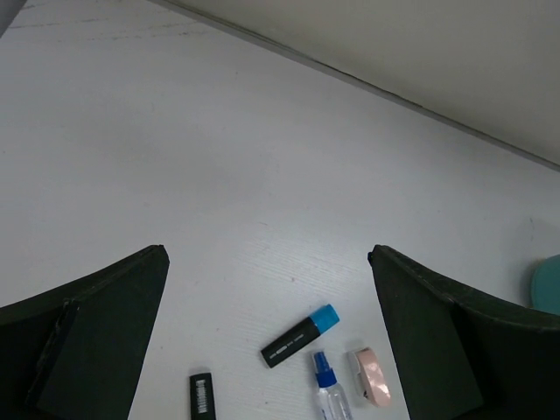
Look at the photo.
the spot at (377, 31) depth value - 19.2 inches.
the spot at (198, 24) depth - 20.4 inches.
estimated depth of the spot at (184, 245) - 16.7 inches.
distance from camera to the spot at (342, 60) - 21.8 inches.
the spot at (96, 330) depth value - 3.7 inches.
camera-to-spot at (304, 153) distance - 19.8 inches.
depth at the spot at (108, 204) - 16.4 inches.
